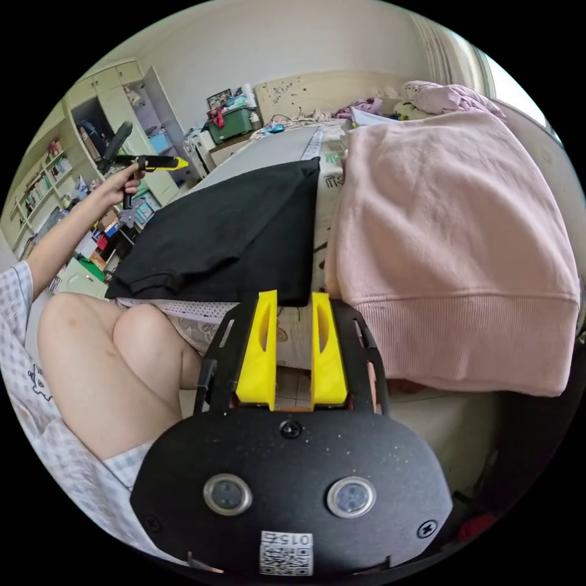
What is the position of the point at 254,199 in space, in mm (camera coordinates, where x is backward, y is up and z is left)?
(-273, 175, 69)

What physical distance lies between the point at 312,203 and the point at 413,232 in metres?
0.209

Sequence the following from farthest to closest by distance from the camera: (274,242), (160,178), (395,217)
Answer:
(160,178) → (274,242) → (395,217)

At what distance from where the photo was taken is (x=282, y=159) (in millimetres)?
446

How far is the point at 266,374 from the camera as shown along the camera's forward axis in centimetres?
6.7

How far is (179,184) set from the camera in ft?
6.468

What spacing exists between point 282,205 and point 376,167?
14.7 centimetres

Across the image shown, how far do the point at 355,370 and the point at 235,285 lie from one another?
17.0 centimetres

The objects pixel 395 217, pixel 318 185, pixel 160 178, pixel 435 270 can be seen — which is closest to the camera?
pixel 435 270

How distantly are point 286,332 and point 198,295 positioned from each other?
0.129m

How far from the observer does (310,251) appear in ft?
0.688

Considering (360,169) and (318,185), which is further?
(318,185)

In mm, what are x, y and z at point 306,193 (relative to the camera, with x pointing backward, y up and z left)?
(-284, 192, -25)

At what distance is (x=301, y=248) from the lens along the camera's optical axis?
0.214m

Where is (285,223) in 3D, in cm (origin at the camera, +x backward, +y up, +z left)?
(-24.3, 11.0, 1.2)

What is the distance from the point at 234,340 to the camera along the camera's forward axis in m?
0.081

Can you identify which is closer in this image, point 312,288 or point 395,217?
point 395,217

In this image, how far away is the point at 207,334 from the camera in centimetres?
24.7

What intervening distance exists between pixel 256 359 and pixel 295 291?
12.0 cm

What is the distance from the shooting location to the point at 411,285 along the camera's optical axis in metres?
0.101

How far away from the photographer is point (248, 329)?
0.086m

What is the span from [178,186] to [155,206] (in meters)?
0.576
